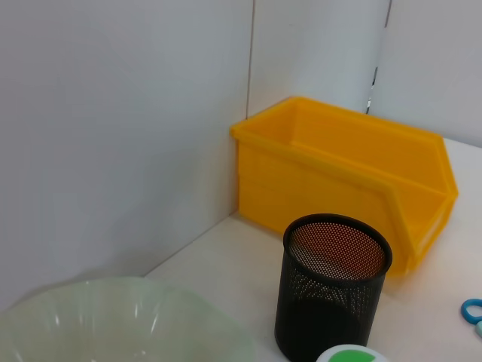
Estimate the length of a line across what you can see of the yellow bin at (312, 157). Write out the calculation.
Physical size ≈ 24.8 cm
Opposite edges: (235, 138), (448, 216)
Apparent size = sqrt((448 - 235)^2 + (216 - 138)^2) = 227 px
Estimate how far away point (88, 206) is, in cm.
37.5
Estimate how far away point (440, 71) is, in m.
0.76
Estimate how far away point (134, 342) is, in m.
0.37
